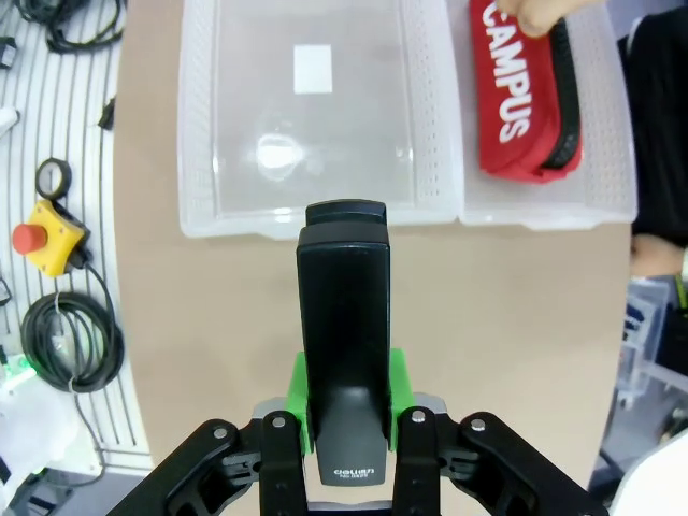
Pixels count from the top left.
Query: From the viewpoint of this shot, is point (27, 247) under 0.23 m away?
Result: nope
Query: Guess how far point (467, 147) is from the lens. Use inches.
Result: 14.4 in
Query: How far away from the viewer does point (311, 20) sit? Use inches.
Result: 13.0 in
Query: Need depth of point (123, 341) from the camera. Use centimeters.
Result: 46.9 cm
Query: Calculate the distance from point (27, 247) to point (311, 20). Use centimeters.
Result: 40.9 cm
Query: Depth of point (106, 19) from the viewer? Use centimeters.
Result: 41.5 cm
